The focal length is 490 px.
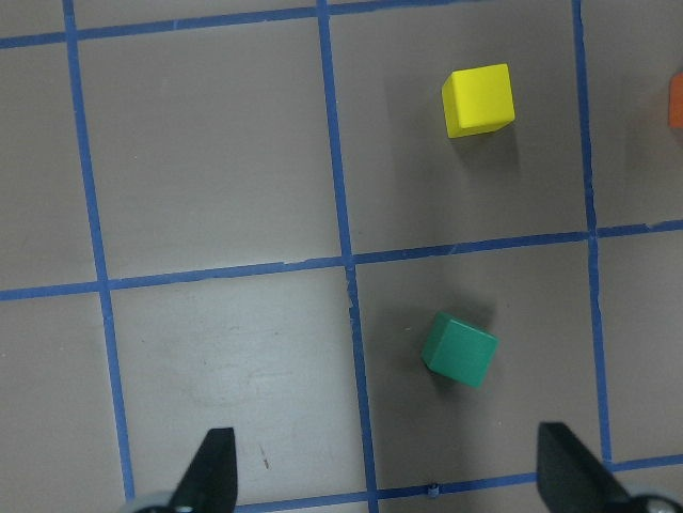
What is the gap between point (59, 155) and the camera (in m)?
0.474

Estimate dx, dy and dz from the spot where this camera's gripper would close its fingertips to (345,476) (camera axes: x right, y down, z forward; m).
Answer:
(-0.011, 0.162, 0.339)

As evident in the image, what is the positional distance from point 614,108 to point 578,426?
1.047ft

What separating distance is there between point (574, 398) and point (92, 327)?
1.593 ft

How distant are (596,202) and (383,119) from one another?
0.225 m

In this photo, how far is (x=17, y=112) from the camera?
18.54 inches

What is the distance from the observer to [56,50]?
1.538 feet

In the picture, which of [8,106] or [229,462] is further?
[8,106]

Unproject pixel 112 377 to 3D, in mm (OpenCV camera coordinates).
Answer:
(-229, 118, 488)

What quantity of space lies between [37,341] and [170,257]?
0.155 m

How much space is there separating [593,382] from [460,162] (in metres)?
0.259

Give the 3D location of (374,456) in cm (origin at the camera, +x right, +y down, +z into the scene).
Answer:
(3.0, 20.0, 49.9)

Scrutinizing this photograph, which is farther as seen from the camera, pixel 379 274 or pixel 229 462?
pixel 379 274

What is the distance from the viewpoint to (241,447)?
49.5 centimetres

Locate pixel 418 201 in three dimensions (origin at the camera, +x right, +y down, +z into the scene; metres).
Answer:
(0.073, -0.056, 0.484)

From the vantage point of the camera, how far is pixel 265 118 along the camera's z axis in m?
0.477

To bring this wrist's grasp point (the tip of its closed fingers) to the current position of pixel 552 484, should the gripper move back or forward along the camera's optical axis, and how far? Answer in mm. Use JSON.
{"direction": "back", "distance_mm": 26}

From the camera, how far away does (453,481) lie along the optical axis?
50.2cm

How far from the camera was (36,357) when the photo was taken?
48.6cm

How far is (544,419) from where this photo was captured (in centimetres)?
50.0

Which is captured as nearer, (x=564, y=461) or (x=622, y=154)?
(x=564, y=461)

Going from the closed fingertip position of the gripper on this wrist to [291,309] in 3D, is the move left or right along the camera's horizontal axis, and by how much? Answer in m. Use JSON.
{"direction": "left", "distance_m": 0.064}

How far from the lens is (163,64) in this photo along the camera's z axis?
0.472 m

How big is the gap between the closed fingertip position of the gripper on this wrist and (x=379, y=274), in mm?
331

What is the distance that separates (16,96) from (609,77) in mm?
572
